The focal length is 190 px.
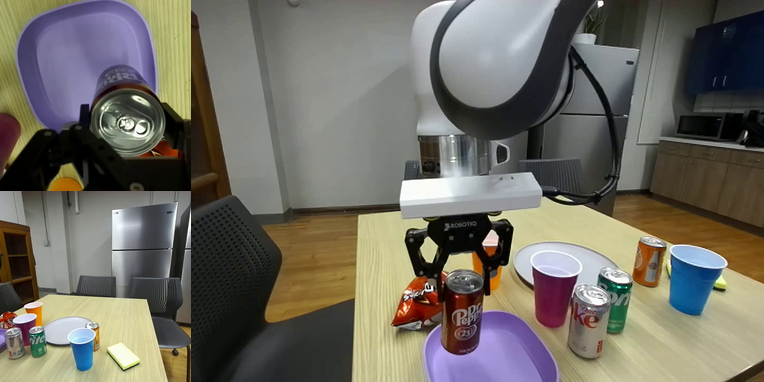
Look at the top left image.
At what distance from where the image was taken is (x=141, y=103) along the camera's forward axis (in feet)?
0.452

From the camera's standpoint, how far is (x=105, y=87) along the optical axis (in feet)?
0.490

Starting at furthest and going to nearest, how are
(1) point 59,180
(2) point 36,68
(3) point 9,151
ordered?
1. (1) point 59,180
2. (2) point 36,68
3. (3) point 9,151

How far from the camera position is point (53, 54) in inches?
11.24

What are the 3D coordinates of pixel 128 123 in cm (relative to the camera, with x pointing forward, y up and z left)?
(13.7, -2.0, -2.3)

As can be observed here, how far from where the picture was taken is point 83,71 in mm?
294

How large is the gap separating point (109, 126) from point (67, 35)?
0.599 ft

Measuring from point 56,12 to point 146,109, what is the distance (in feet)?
0.637

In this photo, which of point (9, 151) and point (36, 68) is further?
point (36, 68)

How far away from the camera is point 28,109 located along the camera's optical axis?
315 millimetres

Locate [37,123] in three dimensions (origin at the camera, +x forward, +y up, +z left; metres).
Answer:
(0.323, -0.047, 0.098)

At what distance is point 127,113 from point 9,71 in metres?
0.228

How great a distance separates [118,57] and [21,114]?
0.182 metres

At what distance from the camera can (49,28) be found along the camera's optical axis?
27.4 centimetres

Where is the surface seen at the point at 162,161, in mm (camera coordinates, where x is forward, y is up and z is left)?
(97, -33, -33)

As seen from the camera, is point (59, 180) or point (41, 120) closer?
point (41, 120)

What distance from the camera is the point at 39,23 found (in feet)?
0.878

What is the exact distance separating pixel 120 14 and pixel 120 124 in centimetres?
18.5

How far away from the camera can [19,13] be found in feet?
0.882

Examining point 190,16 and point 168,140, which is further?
point 190,16

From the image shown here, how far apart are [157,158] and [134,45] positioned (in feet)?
0.679

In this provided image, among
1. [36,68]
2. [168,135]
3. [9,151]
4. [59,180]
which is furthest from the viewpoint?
[59,180]

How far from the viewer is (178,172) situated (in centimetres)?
9.0
